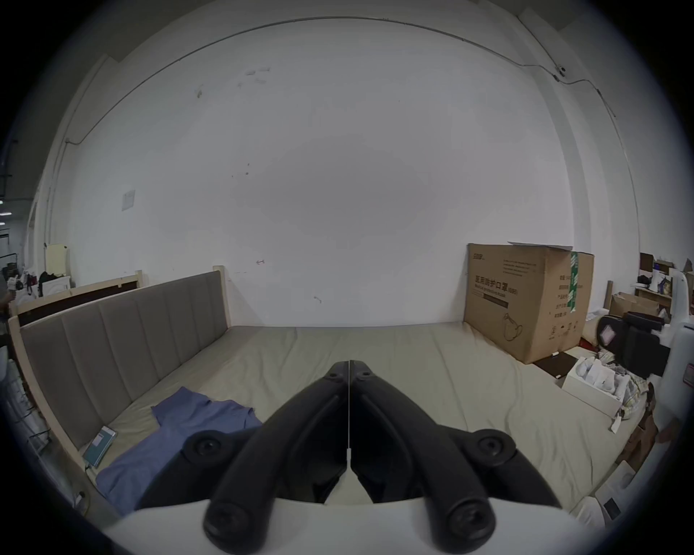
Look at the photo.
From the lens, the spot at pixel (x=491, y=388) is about 0.518 m away.
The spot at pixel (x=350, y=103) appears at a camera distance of 0.981 m.
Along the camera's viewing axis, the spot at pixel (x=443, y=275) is 1.164 m out.
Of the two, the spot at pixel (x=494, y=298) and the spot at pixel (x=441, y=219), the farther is the spot at pixel (x=441, y=219).
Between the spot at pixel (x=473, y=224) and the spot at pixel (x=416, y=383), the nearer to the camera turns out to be the spot at pixel (x=416, y=383).
